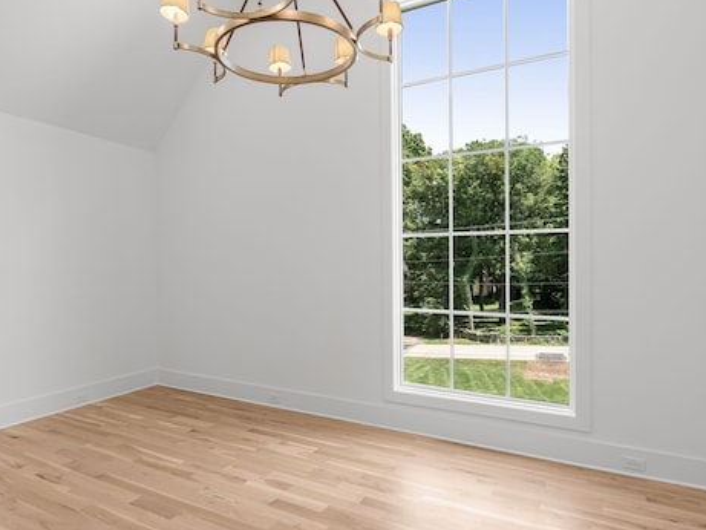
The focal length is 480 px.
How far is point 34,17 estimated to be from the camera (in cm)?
322

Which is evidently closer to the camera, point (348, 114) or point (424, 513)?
point (424, 513)

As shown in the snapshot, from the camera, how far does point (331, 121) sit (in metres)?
3.90

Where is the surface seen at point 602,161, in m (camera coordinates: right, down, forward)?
(1.46, -0.61, 3.05)

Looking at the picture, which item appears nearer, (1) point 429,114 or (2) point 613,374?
(2) point 613,374

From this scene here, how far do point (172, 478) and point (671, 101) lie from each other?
3539 millimetres

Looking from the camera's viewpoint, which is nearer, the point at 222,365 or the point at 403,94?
the point at 403,94

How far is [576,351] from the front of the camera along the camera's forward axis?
3.13m

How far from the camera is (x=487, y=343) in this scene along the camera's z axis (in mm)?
6027

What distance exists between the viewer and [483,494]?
2675mm

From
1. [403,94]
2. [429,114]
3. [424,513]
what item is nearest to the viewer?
[424,513]

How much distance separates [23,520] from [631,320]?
11.2ft

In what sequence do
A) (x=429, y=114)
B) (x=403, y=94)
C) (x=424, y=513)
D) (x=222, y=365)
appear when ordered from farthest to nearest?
(x=429, y=114) → (x=222, y=365) → (x=403, y=94) → (x=424, y=513)

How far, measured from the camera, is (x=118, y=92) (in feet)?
13.6

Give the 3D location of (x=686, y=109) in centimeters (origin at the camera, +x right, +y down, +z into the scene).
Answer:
(181, -85, 288)

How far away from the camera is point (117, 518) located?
2248 mm

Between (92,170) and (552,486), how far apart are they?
437 centimetres

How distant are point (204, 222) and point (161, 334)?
131 centimetres

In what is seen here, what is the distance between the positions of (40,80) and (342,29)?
2917 mm

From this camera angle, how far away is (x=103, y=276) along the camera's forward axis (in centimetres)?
438

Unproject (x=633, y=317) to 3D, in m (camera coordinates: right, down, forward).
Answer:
(1.61, 0.31, 3.00)

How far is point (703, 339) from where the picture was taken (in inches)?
112

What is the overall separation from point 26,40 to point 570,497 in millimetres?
4562
